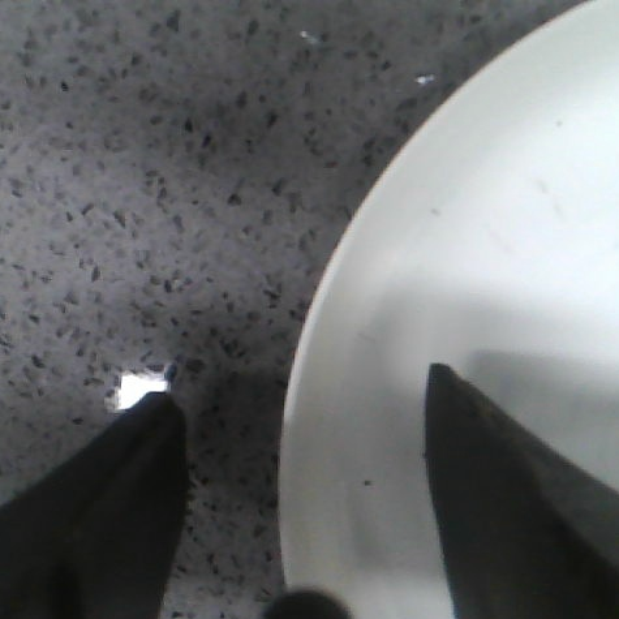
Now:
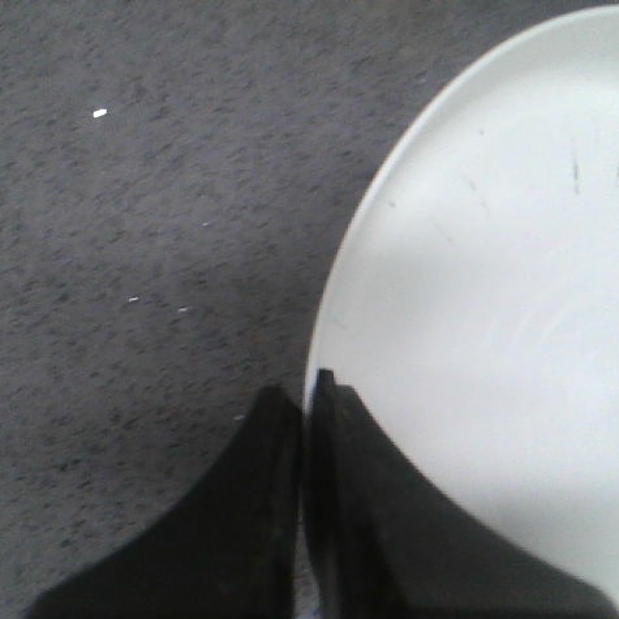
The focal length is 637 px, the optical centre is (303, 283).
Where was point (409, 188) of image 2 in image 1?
moved
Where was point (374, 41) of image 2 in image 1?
out of view
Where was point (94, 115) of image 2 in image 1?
out of view
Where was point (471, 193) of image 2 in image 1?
moved
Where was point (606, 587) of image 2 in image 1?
out of view
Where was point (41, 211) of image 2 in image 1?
out of view
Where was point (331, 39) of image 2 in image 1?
out of view
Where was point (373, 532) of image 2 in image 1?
on the gripper
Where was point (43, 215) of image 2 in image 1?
out of view
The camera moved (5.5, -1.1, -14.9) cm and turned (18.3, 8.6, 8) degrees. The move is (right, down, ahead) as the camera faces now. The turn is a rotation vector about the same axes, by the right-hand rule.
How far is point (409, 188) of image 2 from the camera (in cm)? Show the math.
Match in image 1: it moved, so can't triangulate
Depth ≈ 15.1 cm
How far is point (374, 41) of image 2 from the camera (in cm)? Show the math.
Match in image 1: out of view, so can't triangulate
Depth ≈ 34.0 cm
